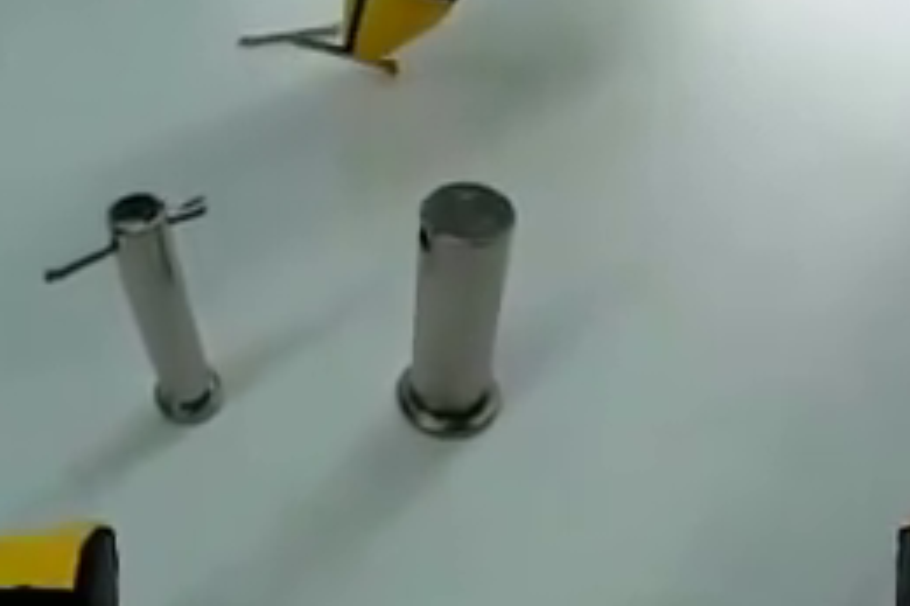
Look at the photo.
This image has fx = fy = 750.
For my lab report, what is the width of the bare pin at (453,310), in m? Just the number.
0.018
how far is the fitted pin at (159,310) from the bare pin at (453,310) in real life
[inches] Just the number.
2.6
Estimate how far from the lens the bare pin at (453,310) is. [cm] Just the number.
15.8
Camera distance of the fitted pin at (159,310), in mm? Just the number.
152
